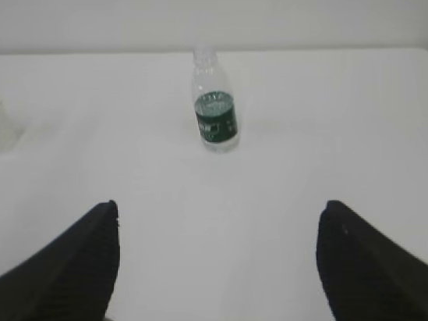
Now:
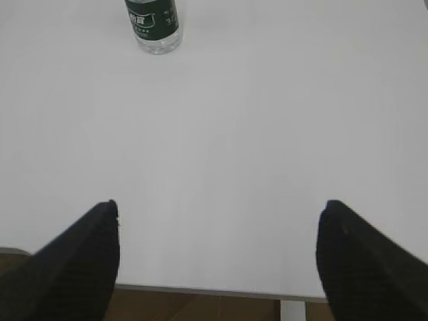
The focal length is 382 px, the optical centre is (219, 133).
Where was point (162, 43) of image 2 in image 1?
[224, 144]
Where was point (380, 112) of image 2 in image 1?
[418, 211]
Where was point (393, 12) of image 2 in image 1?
[427, 118]
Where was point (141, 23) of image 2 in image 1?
[208, 130]
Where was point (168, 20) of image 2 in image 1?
[230, 127]
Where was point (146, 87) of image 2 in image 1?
[209, 182]
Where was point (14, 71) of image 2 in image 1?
[105, 167]
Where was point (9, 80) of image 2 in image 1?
[101, 174]
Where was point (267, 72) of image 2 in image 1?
[314, 171]
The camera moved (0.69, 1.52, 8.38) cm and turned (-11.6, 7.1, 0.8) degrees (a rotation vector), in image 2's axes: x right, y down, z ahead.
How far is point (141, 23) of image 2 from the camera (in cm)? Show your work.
In image 1: (208, 130)
Lens distortion: small
With the camera's turn undone = (208, 130) rotated by (11.6, -7.1, -0.8) degrees = (159, 51)
Shift in y = 51 − 23 = 28 px
Pixels from centre = 51 − 133 = -82 px
Depth = (focal length × move down − pixels from centre × move ahead) ÷ shift = (382 × 1.52 − (-82) × 8.38) ÷ 28 = (580.64 − (-687.16)) ÷ 28 = 1267.8 ÷ 28 = 45.3 cm
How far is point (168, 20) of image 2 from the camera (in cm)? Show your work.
In image 1: (230, 127)
Lens distortion: small
With the camera's turn undone = (230, 127) rotated by (11.6, -7.1, -0.8) degrees = (181, 48)
Shift in y = 48 − 20 = 28 px
Pixels from centre = 48 − 133 = -85 px
Depth = (focal length × move down − pixels from centre × move ahead) ÷ shift = (382 × 1.52 − (-85) × 8.38) ÷ 28 = (580.64 − (-712.3)) ÷ 28 = 1292.94 ÷ 28 = 46.2 cm
